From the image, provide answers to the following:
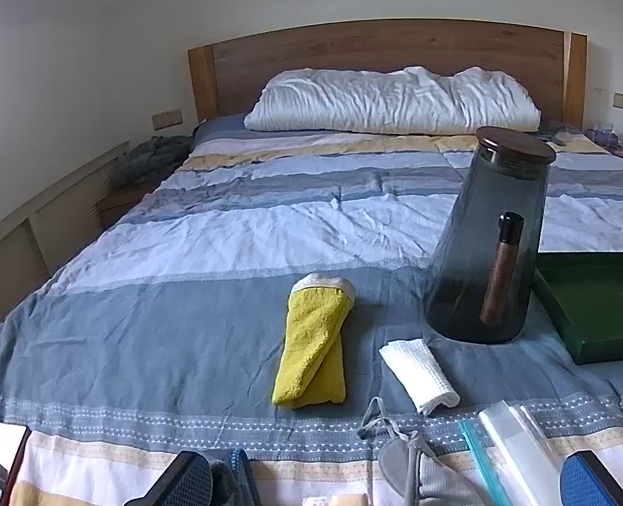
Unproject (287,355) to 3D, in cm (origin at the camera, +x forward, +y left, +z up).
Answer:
(46.0, 2.8, -11.4)

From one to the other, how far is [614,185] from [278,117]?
3.857 feet

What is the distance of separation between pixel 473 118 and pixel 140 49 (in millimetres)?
1647

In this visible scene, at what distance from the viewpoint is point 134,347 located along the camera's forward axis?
22.28 inches

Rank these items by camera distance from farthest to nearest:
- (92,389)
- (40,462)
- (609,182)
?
(609,182) → (92,389) → (40,462)

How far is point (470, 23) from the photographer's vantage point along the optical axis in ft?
5.321

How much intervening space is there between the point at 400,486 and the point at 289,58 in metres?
1.876

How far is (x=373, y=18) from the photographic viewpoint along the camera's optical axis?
5.623 ft

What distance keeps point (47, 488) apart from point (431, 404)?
450mm

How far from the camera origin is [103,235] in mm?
1085

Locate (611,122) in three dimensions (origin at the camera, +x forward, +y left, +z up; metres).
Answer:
(1.756, -1.547, 0.812)

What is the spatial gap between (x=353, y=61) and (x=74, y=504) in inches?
74.26

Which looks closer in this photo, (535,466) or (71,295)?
(535,466)

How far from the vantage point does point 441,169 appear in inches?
44.58

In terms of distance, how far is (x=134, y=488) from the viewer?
0.351 m

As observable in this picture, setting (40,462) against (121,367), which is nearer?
(40,462)

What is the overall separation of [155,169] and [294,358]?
1700 millimetres

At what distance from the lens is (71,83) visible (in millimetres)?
1678

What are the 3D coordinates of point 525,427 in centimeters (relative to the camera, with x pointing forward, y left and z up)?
(30.6, -18.7, -14.9)

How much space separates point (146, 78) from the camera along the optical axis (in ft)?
6.350

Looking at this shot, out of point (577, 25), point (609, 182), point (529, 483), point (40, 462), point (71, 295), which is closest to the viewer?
point (529, 483)

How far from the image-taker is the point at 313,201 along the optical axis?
994mm

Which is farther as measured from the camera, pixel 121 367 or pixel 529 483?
pixel 121 367
